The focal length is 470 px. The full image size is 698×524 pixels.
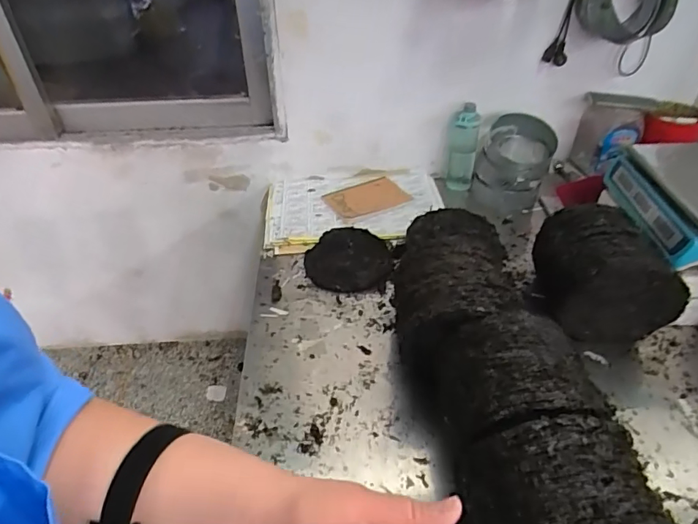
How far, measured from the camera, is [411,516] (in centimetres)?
28.4

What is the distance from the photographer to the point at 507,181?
1.22 metres

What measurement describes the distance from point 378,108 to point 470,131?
261mm

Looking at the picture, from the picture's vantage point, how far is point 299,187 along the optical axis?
4.372 ft

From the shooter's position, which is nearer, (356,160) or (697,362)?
(697,362)

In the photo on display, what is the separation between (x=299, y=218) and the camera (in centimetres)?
120.1

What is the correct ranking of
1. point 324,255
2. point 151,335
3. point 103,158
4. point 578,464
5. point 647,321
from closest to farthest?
point 578,464
point 647,321
point 324,255
point 103,158
point 151,335

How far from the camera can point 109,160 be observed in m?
1.26

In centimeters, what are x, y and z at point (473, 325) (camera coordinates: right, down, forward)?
(18.1, 9.3, 68.1)

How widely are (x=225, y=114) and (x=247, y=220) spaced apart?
32.0cm

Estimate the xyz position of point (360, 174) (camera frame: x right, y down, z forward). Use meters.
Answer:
(0.035, -0.254, 1.355)

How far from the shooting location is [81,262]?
1.42 metres

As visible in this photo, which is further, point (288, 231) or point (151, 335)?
point (151, 335)

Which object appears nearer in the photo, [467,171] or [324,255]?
[324,255]

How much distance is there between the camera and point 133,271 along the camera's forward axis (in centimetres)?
147.8

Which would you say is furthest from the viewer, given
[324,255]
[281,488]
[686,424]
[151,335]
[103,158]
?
[151,335]

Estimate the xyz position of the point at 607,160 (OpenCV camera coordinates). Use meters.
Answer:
(0.704, -0.276, 1.277)

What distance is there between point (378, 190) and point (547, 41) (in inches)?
22.04

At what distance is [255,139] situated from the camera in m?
1.25

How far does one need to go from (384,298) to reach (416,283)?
22.8cm

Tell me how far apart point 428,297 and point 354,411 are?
22.8cm

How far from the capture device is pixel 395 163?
141.6 cm

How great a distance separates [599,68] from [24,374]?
55.36 inches
